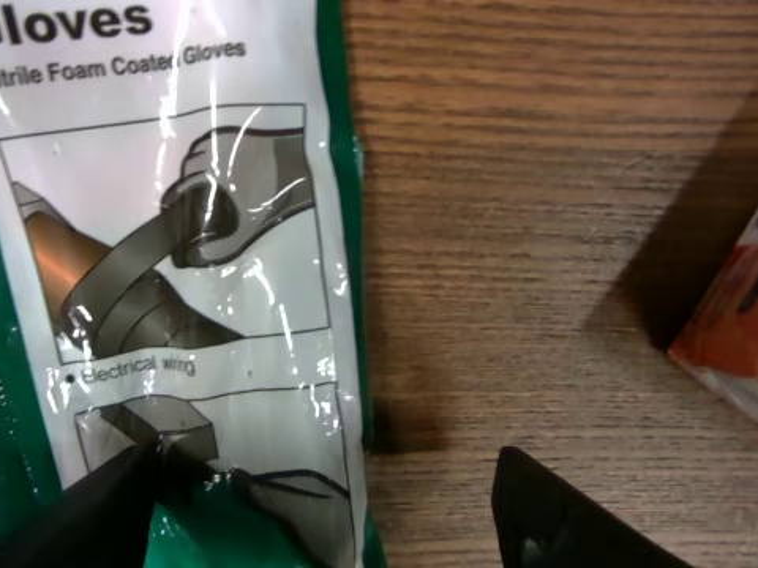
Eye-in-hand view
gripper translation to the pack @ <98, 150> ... 0.040 m left, then 0.055 m up, then 0.019 m forward.
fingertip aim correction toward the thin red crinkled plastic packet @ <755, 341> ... 0.075 m right, then 0.025 m up.
